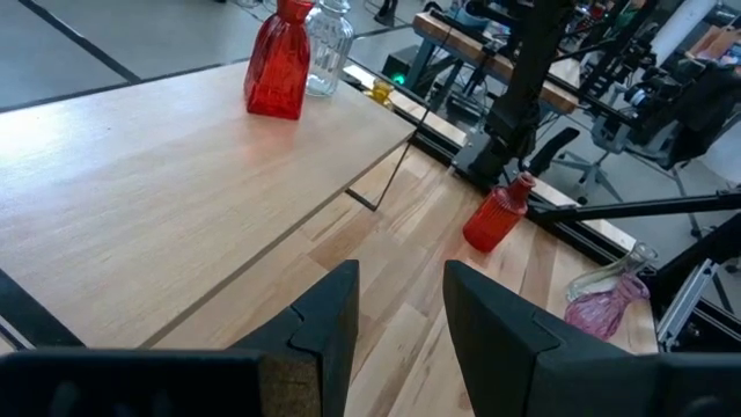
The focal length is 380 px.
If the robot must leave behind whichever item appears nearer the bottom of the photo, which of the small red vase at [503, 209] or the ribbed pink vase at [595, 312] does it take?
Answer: The small red vase
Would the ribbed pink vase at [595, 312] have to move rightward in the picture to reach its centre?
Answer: No
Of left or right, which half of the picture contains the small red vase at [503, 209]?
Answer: Right
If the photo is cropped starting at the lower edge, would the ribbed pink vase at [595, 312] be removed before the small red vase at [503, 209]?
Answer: Yes
